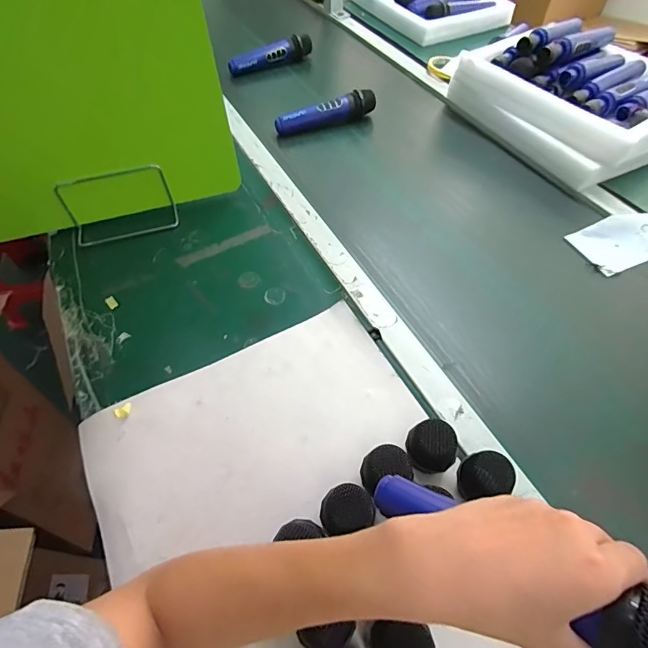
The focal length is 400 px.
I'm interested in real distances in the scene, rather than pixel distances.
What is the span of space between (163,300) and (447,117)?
26.79 inches

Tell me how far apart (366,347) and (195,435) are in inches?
8.66

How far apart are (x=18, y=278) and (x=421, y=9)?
5.435 ft

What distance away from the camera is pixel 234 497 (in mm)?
406

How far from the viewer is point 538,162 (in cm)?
72.2

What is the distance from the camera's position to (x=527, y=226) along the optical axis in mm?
638

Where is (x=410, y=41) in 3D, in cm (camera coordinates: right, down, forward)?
(21.9, -71.4, 101.8)

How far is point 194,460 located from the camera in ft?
1.39

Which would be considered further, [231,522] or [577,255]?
[577,255]

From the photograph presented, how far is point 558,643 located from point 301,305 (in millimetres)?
406

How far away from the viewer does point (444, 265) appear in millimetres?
589

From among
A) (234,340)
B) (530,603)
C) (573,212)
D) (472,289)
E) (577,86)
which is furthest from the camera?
(577,86)

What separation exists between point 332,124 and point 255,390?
571mm

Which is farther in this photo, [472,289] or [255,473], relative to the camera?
[472,289]

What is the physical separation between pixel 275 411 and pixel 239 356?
8.7cm

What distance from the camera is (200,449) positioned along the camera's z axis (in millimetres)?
431

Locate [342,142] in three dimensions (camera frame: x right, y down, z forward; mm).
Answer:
(36, -351, 779)

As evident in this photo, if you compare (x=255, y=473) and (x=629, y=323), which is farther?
(x=629, y=323)

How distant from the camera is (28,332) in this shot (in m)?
1.42

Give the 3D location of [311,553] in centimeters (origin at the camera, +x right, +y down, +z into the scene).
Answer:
(-0.8, 14.3, 25.1)

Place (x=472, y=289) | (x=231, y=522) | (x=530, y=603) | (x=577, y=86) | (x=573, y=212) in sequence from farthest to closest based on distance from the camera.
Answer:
(x=577, y=86) → (x=573, y=212) → (x=472, y=289) → (x=231, y=522) → (x=530, y=603)

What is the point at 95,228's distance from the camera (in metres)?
0.62

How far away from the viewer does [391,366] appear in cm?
47.5
